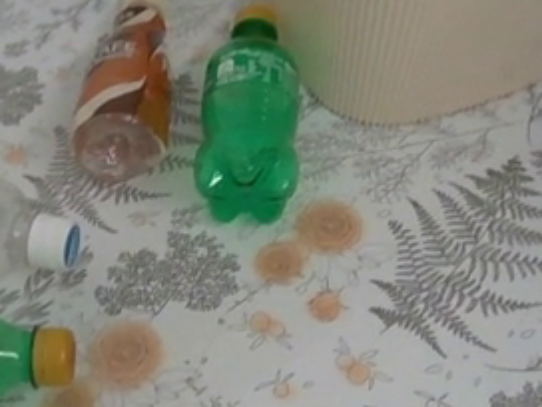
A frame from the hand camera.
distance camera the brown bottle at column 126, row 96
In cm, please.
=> Close to 46.2 cm.
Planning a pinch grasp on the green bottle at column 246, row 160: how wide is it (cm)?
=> Close to 5.8 cm.
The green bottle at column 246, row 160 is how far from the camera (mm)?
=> 447 mm or so.
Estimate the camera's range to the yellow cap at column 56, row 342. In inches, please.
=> 15.5 in.
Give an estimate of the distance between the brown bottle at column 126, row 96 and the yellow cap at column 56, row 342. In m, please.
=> I get 0.155 m.
